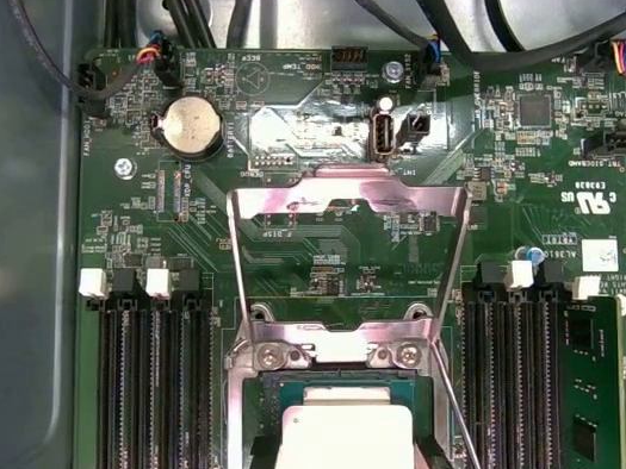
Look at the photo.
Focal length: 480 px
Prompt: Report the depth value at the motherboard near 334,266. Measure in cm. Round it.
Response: 17

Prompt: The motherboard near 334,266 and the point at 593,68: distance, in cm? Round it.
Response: 12

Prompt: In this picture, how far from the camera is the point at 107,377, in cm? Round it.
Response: 16

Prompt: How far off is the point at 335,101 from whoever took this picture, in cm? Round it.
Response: 17

